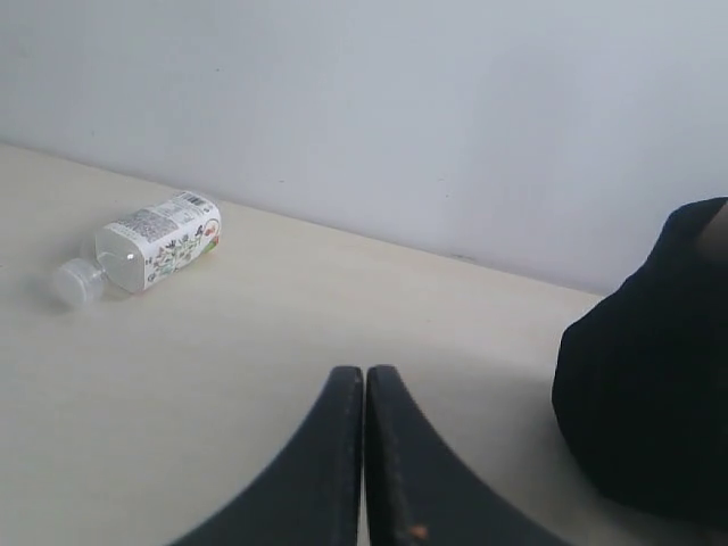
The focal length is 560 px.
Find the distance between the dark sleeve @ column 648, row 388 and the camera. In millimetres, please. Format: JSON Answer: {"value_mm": 395}
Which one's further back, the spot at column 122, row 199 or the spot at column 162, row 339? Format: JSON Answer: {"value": "spot at column 122, row 199"}
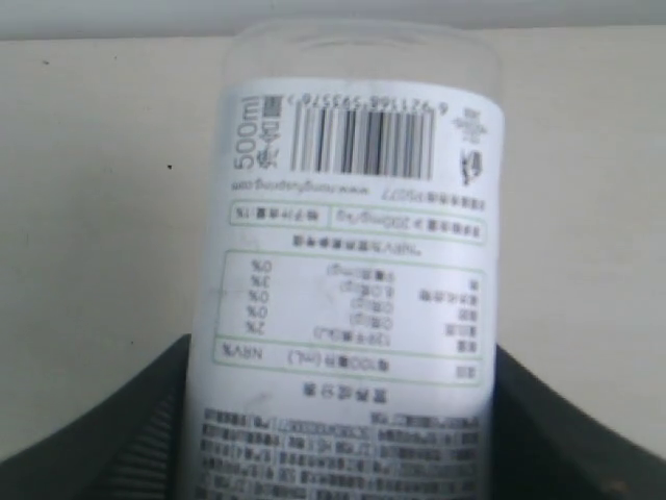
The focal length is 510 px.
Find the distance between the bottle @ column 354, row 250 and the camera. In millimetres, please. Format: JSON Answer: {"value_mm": 86}
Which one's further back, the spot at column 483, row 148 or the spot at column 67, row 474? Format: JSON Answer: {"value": "spot at column 483, row 148"}
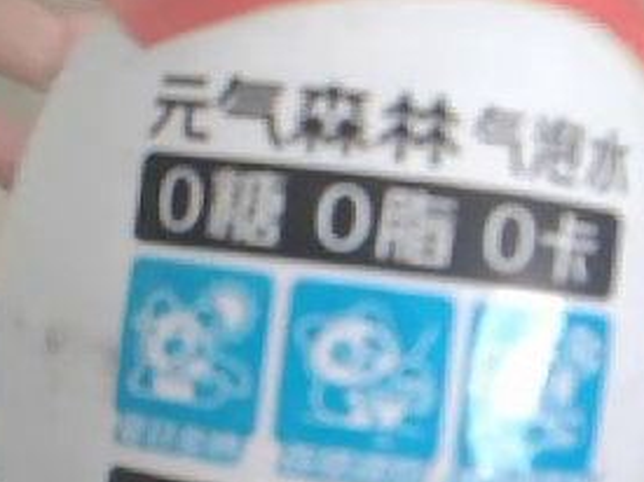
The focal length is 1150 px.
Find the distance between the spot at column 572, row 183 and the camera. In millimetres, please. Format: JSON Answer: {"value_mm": 84}
